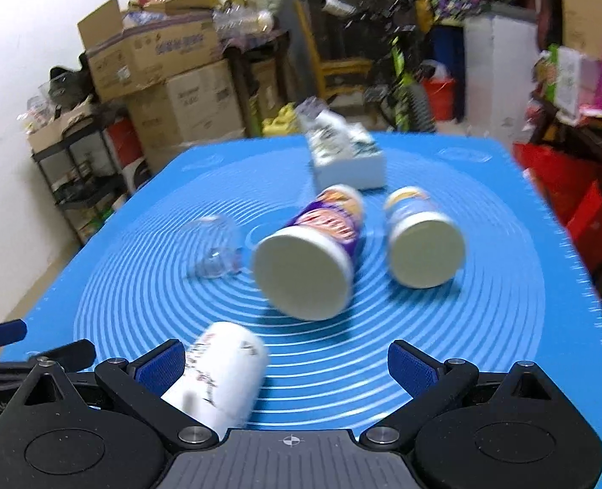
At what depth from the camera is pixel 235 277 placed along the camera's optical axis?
1.030 ft

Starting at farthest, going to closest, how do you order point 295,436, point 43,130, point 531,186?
point 43,130 > point 531,186 > point 295,436

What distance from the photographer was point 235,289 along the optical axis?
0.300 meters

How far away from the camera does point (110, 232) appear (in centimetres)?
44.3

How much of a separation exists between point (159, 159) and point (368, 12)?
3.643 feet

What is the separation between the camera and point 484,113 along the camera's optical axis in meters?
1.334

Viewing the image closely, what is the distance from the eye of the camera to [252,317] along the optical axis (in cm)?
26.9

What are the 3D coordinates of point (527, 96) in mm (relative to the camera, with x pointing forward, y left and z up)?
(1023, -983, 671)

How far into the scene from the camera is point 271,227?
37.4 centimetres

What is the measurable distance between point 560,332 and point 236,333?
0.861 ft

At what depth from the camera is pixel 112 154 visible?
105.4 cm

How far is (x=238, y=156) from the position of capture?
0.580 metres

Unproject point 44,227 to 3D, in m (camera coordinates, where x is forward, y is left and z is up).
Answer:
(1.073, 1.121, 0.106)

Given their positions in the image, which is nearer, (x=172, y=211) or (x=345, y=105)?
(x=172, y=211)

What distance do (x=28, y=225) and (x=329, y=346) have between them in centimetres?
141.2

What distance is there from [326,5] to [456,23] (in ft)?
2.786

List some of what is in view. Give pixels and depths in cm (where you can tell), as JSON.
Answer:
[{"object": "clear plastic cup", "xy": [216, 247]}, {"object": "purple paper cup", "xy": [314, 260], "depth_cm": 21.6}, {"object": "blue mat", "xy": [483, 310], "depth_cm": 23.3}, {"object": "smaller white-and-blue cup", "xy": [422, 237], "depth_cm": 23.3}, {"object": "white printed cup", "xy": [218, 374], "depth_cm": 17.1}, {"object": "white tissue box", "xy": [345, 157], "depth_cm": 38.1}]

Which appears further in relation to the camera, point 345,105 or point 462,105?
point 345,105
